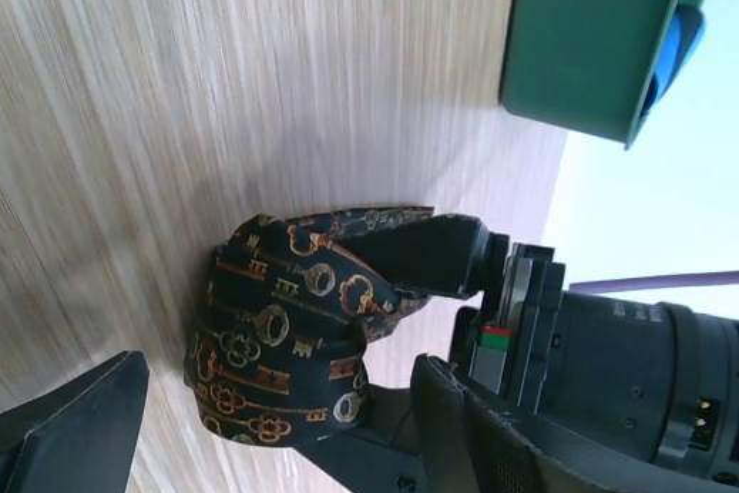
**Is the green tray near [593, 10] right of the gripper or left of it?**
right

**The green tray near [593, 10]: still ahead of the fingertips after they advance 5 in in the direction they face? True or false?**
True.

